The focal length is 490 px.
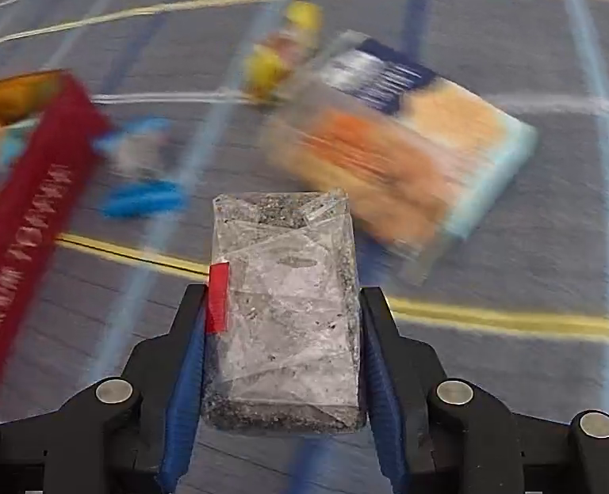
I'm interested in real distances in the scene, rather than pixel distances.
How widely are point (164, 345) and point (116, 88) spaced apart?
273 mm

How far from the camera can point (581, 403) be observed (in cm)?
14.2

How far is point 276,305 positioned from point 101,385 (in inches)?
1.69

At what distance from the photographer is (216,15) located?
1.072 ft

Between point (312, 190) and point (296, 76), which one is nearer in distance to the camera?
point (312, 190)

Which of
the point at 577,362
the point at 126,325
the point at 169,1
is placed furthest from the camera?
the point at 169,1

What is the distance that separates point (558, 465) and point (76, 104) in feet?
0.909

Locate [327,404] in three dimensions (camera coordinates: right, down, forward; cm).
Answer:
(0.5, 3.3, 10.0)

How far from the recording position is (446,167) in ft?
0.556

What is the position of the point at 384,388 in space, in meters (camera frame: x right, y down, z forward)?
(0.015, 0.028, 0.091)

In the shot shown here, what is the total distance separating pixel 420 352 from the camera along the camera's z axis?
9.7 cm

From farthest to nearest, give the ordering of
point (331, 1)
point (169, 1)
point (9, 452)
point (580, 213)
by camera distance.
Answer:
1. point (169, 1)
2. point (331, 1)
3. point (580, 213)
4. point (9, 452)

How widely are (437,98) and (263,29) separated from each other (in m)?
0.149

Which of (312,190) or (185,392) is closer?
(185,392)

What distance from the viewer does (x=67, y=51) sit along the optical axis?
37.1cm

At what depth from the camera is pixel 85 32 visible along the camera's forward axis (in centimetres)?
38.1

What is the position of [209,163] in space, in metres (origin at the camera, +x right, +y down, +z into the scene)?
(-0.049, -0.043, 0.246)

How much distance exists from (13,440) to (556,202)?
0.198 meters

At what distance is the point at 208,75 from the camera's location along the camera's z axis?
28.8cm

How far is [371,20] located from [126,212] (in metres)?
0.184

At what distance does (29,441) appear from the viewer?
0.230ft

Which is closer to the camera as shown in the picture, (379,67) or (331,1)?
(379,67)

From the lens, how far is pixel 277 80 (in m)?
0.243
